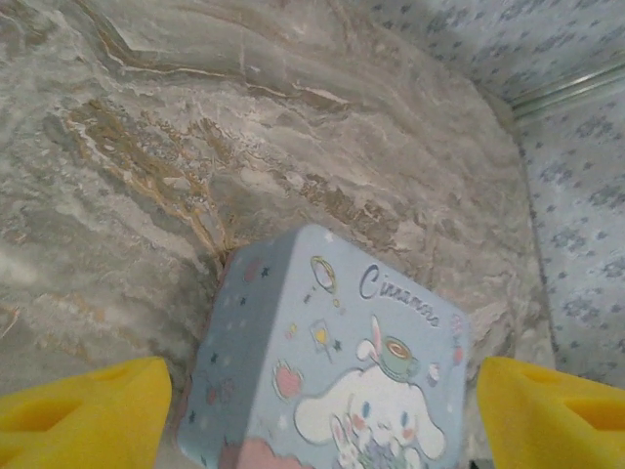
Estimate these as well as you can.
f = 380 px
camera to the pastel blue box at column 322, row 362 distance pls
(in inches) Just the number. 7.5
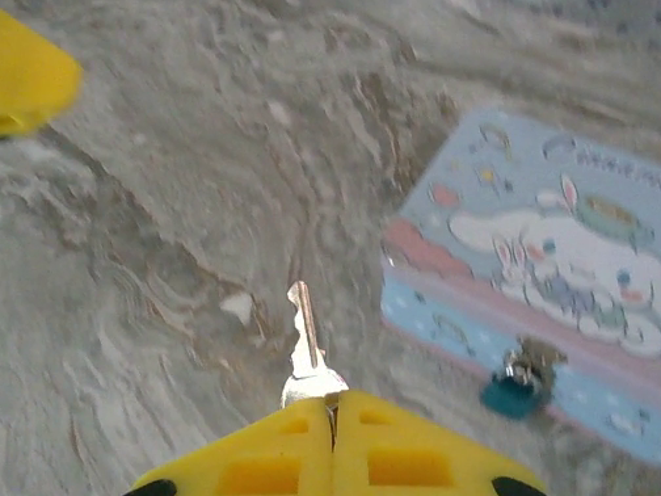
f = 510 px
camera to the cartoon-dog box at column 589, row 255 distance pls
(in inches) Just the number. 9.5
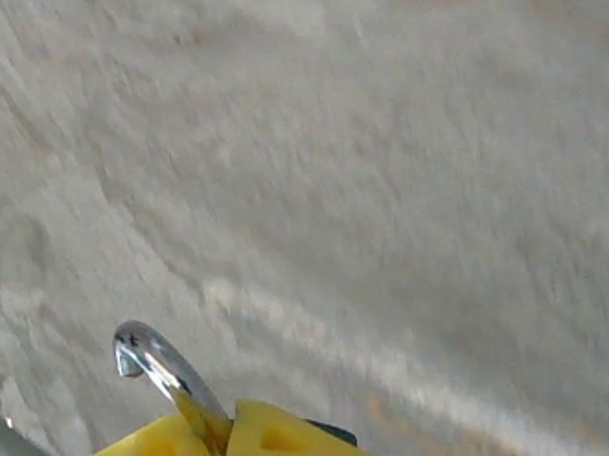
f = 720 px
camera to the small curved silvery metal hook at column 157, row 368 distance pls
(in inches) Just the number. 3.3
